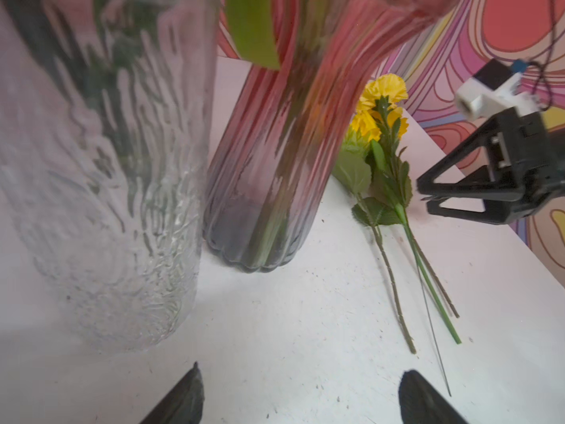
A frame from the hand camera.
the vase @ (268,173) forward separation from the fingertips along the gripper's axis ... 10.6 cm
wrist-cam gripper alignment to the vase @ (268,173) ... left: 2.0 cm and up: 4.3 cm
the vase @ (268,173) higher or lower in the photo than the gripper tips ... higher
